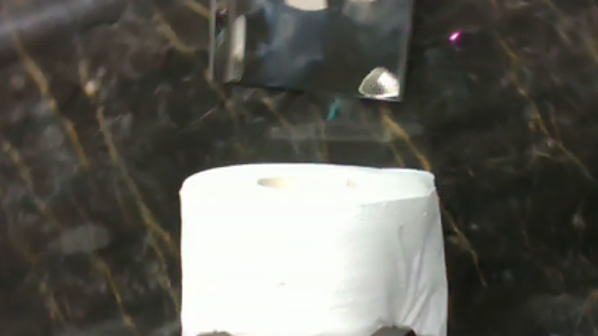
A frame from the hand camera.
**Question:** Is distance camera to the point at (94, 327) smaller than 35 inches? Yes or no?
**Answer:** Yes.

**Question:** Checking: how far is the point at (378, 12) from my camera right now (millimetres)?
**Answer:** 324

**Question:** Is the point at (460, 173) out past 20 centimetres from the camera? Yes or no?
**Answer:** Yes.

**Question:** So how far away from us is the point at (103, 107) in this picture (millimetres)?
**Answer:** 373

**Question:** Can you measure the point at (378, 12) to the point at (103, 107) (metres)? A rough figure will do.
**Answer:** 0.16

